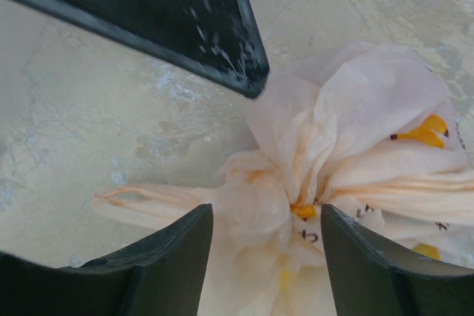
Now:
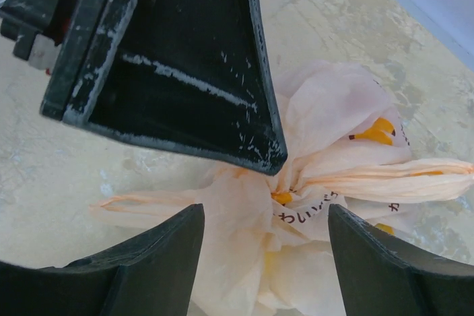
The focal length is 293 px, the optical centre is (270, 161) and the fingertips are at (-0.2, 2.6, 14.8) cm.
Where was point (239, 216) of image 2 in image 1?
[251, 230]
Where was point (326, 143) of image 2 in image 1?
[365, 146]
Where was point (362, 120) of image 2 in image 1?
[411, 118]
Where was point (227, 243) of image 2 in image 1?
[235, 259]
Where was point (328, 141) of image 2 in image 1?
[367, 142]
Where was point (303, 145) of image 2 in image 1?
[335, 147]
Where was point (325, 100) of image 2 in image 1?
[365, 91]
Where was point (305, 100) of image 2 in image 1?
[340, 90]
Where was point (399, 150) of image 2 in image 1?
[453, 155]
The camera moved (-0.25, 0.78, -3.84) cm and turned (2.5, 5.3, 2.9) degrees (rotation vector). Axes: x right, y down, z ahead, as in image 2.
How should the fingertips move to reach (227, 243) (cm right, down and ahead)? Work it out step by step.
In image 1: (235, 259)
Lens distortion: small
With the camera's turn undone = (235, 259) rotated by (-2.5, -5.3, -2.9) degrees = (212, 277)
Shift in y = 277 - 243 = 34 px
Pixels from centre = 277 - 161 = 116 px
Depth = (focal length * move down - pixels from centre * move ahead) / shift = (293 * 0.78 - 116 * (-3.84)) / 34 = (228.54 - (-445.44)) / 34 = 673.98 / 34 = 19.8 cm
Right of the camera = (x - centre x) * depth / focal length = (227 - 270) * 19.8 / 293 = -2.9 cm
Down from the camera = (y - centre y) * depth / focal length = (243 - 161) * 19.8 / 293 = 5.5 cm
Offset = (right, down, depth) - fingertips = (-2.9, 5.5, 19.8) - (-0.2, 2.6, 14.8) = (-2.7, 2.9, 5.0) cm
Between the fingers? no
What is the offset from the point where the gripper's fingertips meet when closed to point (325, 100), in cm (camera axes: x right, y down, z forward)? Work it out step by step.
In image 1: (365, 91)
Lens distortion: small
With the camera's turn undone = (365, 91) rotated by (-2.5, -5.3, -2.9) degrees = (332, 102)
Shift in x = 332 - 325 = 7 px, too small to triangulate
Estimated depth ~ 22.7 cm
Right of the camera = (x - centre x) * depth / focal length = (325 - 270) * 22.7 / 293 = 4.3 cm
Down from the camera = (y - centre y) * depth / focal length = (100 - 161) * 22.7 / 293 = -4.7 cm
Offset = (right, down, depth) - fingertips = (4.3, -4.7, 22.7) - (-0.2, 2.6, 14.8) = (4.5, -7.3, 7.9) cm
Between the fingers? no
